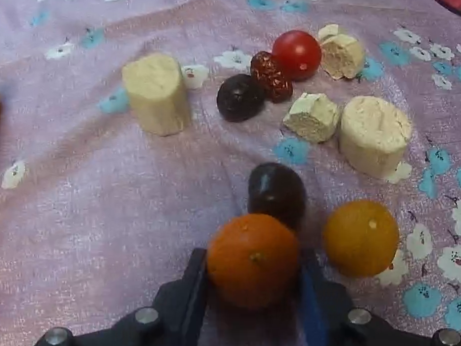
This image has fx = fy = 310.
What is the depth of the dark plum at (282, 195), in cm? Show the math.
Physical size ≈ 2.6 cm
Endpoints: (248, 181), (305, 205)
Apparent size = √((305 − 248)² + (205 − 181)²) = 62 px
Distance = focal length × physical size / apparent size = 310 × 2.6 / 62 = 13.0 cm
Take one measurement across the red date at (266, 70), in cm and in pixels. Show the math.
Physical size ≈ 3.1 cm
Endpoints: (255, 54), (286, 100)
Apparent size = √((286 − 255)² + (100 − 54)²) = 55 px
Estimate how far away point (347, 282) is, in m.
0.12
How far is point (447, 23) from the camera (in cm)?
25.1
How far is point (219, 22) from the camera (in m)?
0.20
